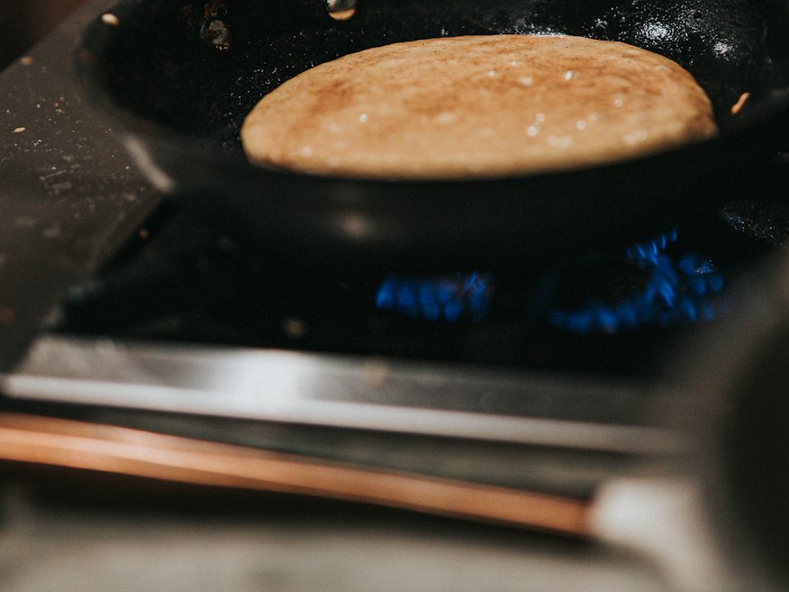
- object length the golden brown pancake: 152mm
